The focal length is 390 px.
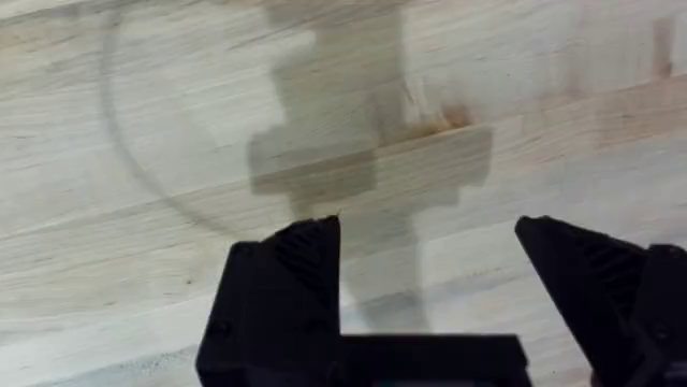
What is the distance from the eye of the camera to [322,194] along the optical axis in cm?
31.1

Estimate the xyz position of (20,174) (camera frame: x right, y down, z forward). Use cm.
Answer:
(-22.8, -1.6, 27.9)

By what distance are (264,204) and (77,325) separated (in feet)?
0.63

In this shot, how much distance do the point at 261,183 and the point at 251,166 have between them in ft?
0.05

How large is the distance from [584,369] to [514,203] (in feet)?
0.76

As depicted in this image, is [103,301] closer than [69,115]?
No

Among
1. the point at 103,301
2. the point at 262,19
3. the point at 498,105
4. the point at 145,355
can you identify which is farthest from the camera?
the point at 145,355

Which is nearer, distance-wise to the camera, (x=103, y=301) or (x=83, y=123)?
(x=83, y=123)

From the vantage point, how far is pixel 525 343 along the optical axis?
1.299 feet

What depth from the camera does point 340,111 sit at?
289 millimetres

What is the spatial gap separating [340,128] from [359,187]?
50 millimetres

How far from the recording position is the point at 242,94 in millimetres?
276

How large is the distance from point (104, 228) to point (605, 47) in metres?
0.41

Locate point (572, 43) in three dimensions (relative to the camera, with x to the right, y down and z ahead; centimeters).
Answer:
(17.2, -11.4, 29.0)

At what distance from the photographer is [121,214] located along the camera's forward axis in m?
0.30

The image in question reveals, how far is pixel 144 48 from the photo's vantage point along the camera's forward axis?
0.850ft

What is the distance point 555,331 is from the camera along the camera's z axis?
39.6 cm

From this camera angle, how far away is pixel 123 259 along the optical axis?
12.29 inches

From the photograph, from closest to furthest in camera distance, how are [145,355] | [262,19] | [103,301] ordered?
[262,19] < [103,301] < [145,355]

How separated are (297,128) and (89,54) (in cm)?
14.4

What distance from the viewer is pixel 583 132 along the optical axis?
0.32m

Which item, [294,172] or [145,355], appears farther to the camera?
[145,355]

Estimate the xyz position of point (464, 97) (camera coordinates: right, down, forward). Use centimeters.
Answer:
(9.4, -7.6, 29.6)
